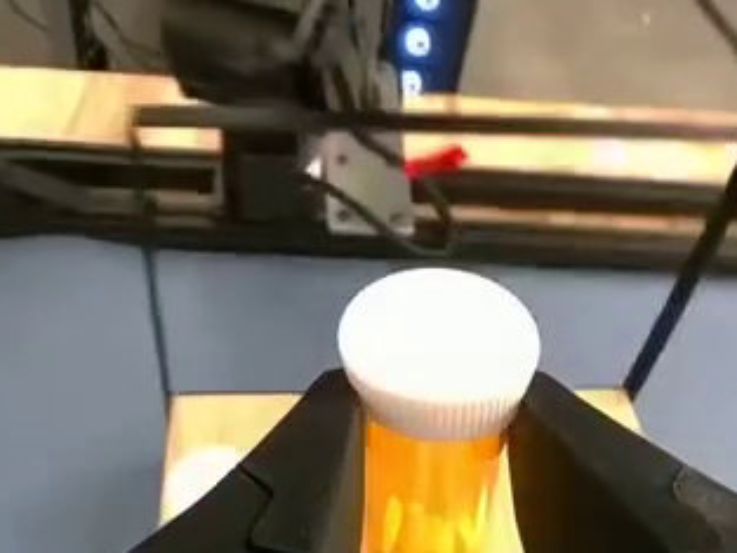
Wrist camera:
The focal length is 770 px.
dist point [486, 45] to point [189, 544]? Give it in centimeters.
244 cm.
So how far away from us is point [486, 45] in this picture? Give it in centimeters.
236 cm.
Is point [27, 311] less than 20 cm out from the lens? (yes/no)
No.
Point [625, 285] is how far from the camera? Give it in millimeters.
449 mm.
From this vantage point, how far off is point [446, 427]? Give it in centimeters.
9 cm.
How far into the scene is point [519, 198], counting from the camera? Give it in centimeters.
48 cm.
